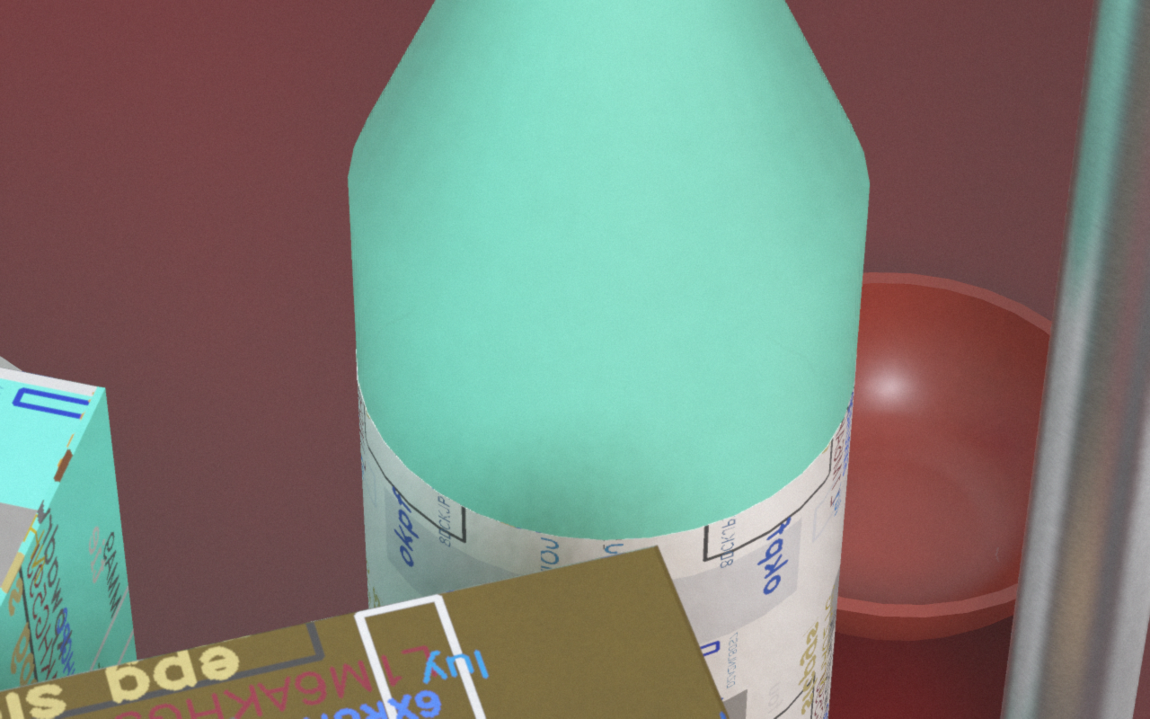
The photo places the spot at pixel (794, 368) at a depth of fifty-seven centimetres.
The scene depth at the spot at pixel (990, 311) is seventy-eight centimetres.
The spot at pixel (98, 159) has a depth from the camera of eighty-five centimetres.
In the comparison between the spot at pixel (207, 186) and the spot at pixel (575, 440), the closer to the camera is the spot at pixel (575, 440).
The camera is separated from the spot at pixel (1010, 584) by seventy-six centimetres.
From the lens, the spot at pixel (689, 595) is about fifty-nine centimetres away.
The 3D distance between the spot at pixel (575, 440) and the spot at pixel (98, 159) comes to thirty-one centimetres.
